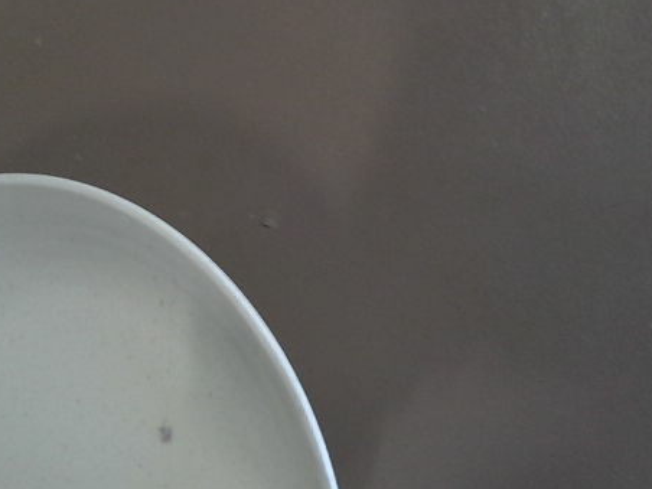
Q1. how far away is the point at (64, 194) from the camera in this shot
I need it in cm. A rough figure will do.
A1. 19cm

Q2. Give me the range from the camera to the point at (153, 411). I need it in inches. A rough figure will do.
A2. 8in

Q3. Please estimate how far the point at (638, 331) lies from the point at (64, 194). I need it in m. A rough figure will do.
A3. 0.18m

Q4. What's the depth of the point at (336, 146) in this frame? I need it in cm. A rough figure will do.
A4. 24cm

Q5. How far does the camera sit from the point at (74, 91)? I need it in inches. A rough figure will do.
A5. 10in

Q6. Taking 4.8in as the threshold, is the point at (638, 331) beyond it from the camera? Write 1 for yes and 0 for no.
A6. 1

